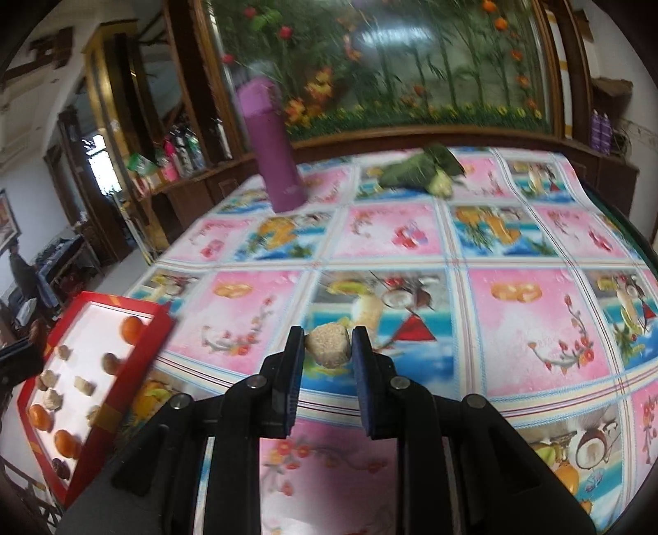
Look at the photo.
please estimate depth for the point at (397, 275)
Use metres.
around 0.235 m

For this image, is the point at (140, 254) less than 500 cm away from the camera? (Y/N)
Y

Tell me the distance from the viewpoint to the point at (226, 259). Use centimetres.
around 33.7 cm

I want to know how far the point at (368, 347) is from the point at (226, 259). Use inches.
around 11.2 in

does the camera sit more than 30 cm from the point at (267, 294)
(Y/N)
N

